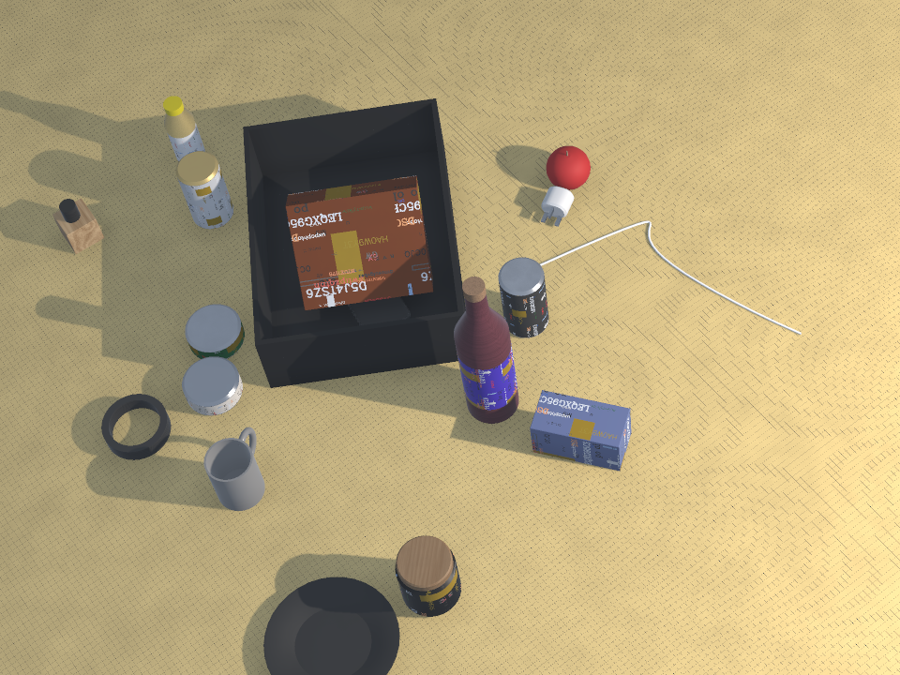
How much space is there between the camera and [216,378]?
267.7 centimetres

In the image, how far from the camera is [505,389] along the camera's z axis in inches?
100.97

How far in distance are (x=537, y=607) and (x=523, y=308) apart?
0.434 m

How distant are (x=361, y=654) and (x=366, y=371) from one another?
1.447 feet

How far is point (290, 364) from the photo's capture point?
8.694 ft

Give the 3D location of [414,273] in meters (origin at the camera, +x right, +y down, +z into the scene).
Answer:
(-0.052, -0.095, 2.702)

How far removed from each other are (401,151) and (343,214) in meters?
0.264

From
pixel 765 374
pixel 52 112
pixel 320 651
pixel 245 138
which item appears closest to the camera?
pixel 320 651

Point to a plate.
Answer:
(332, 630)

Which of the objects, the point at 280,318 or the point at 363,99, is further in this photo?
the point at 363,99

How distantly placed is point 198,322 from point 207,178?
8.64 inches

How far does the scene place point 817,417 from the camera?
2580 millimetres

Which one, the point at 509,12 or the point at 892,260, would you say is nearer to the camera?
the point at 892,260

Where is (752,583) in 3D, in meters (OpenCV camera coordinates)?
(0.406, 0.330, 2.458)

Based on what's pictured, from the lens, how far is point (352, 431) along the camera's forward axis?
2646mm

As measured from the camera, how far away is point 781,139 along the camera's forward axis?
284.4 cm

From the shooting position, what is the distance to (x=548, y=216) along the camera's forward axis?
2778 millimetres

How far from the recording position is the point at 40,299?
282.9 cm
